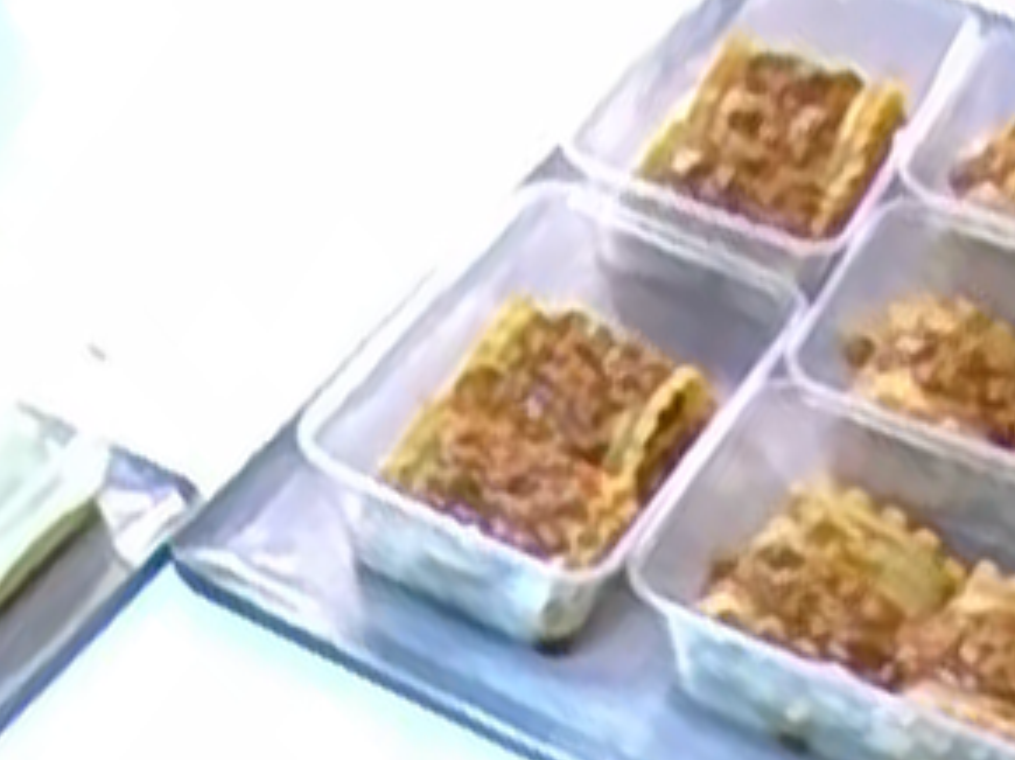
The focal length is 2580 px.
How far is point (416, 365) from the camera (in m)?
0.879
